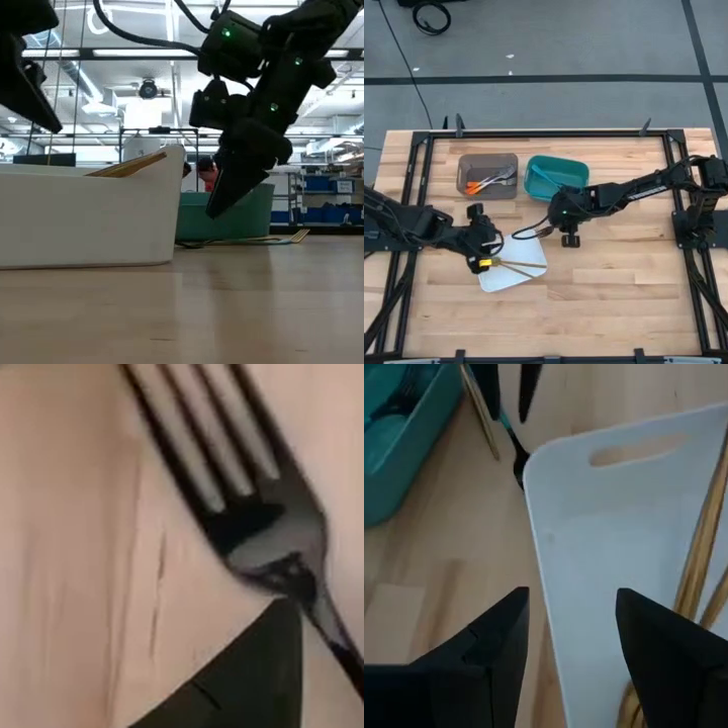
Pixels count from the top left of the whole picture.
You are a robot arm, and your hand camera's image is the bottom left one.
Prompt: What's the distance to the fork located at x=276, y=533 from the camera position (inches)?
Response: 5.6 inches

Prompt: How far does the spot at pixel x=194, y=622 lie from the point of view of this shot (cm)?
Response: 14.3 centimeters

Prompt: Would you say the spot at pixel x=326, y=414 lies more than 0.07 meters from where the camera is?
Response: yep

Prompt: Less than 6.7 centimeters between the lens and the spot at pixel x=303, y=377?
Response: nope

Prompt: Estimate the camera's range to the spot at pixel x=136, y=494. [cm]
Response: 14.8 centimeters

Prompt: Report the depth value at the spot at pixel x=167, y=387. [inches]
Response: 5.9 inches

